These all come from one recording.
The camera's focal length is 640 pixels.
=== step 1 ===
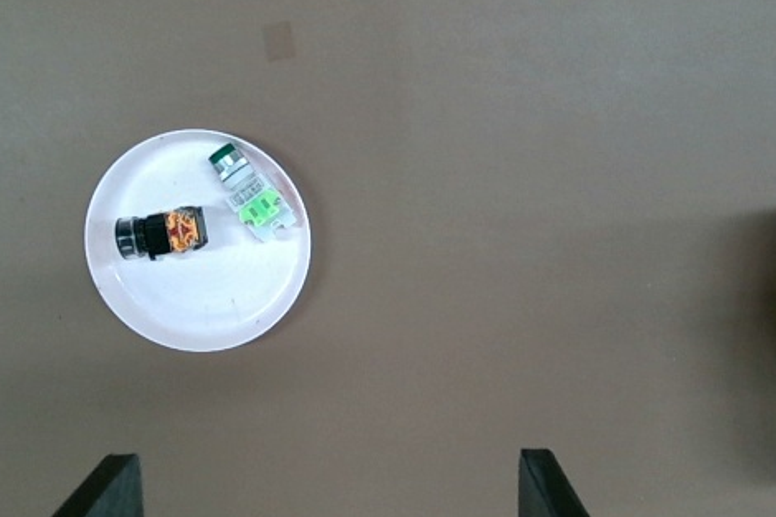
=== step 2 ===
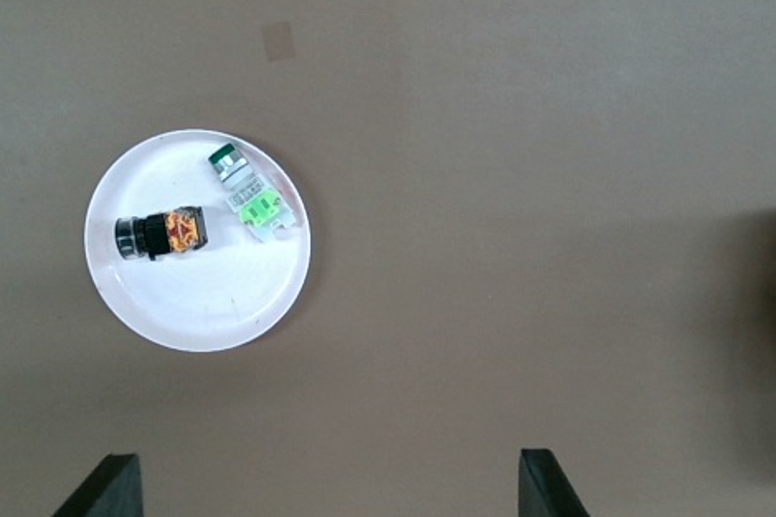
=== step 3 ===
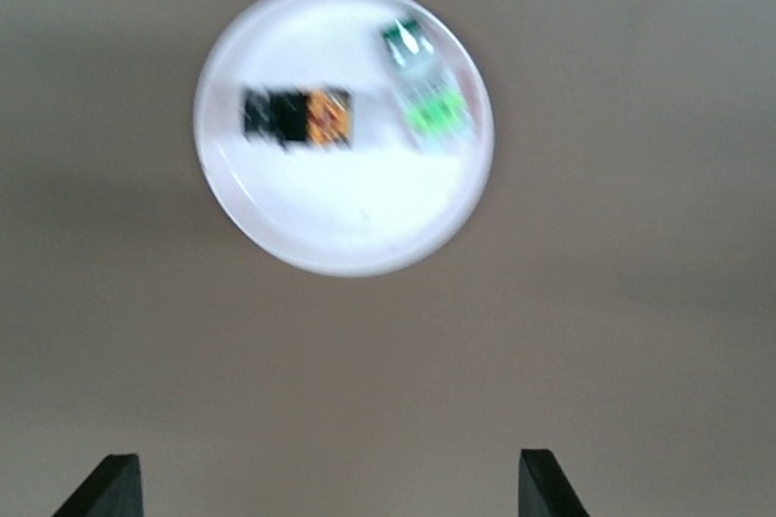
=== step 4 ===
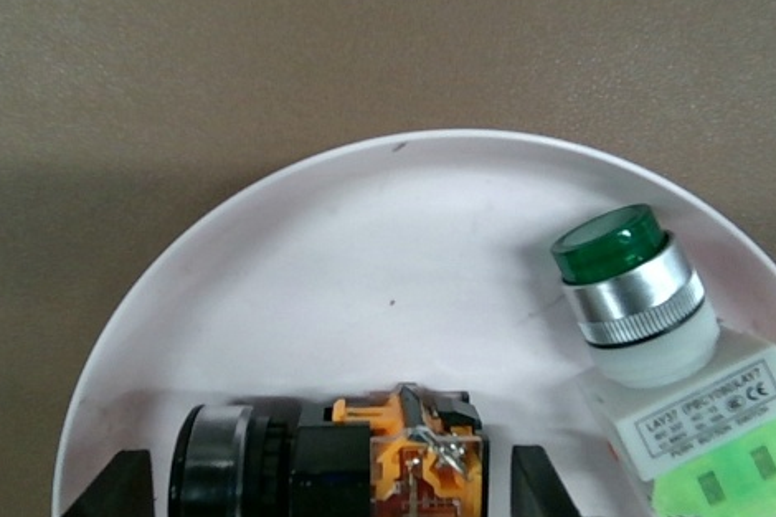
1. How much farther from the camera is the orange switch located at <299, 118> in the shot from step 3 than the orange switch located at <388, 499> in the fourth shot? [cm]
25.4 centimeters
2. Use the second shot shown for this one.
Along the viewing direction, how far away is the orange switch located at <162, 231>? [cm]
51.2 centimeters
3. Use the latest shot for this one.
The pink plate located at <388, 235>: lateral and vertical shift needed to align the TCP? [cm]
Right by 1.4 centimeters, up by 6.0 centimeters
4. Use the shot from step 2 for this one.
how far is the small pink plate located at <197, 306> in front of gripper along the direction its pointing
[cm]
38.2 centimeters
